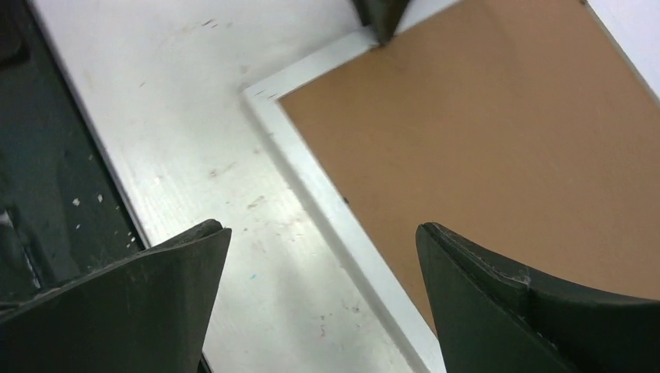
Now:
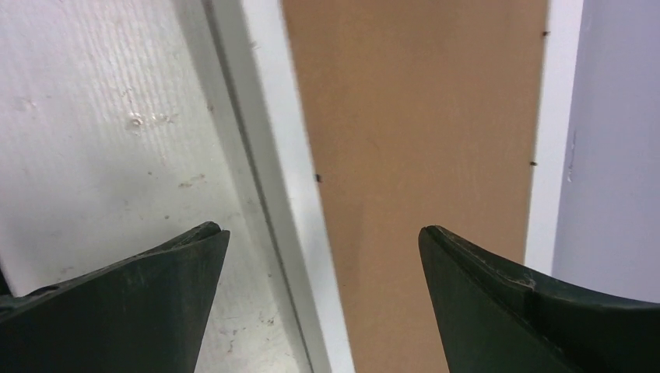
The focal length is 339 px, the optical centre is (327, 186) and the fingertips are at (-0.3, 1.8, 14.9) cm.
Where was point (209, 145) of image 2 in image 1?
[261, 175]
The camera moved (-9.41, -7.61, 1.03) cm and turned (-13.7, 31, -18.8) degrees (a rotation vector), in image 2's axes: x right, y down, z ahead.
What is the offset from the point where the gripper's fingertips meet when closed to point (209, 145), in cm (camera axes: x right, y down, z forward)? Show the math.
Same point in image 1: (261, 175)
Lens distortion: small
With the camera's turn undone = (261, 175) rotated by (13.7, -31, 18.8) degrees = (42, 6)
Parallax in x = 42 − 209 = -167 px
Pixels from centre = 42 − 327 = -285 px
Depth = (focal length × move right − pixels from centre × move ahead) ÷ parallax = (339 × (-9.41) − (-285) × 1.03) ÷ (-167) = (-3189.99 − (-293.55)) ÷ (-167) = -2896.44 ÷ (-167) = 17.3 cm
Right of the camera = (x − centre x) × depth ÷ focal length = (209 − 327) × 17.3 ÷ 339 = -6.0 cm
Down from the camera = (y − centre y) × depth ÷ focal length = (145 − 186) × 17.3 ÷ 339 = -2.1 cm
Offset = (right, down, depth) − fingertips = (-6.0, -2.1, 17.3) − (-0.3, 1.8, 14.9) = (-5.7, -3.9, 2.4) cm
Between the fingers? no
